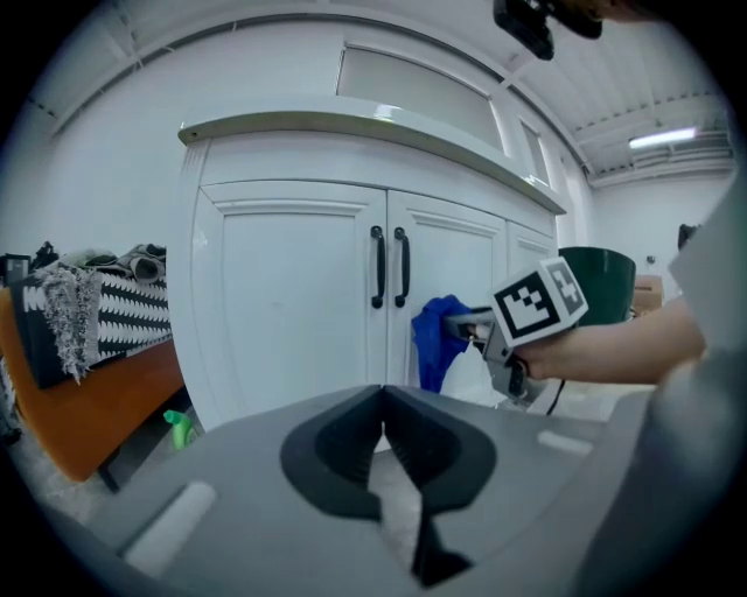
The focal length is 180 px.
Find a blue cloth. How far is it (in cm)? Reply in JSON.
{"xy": [439, 349], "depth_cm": 26.0}
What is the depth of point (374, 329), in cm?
26.7
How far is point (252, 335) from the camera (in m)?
0.216
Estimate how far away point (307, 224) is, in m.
0.226
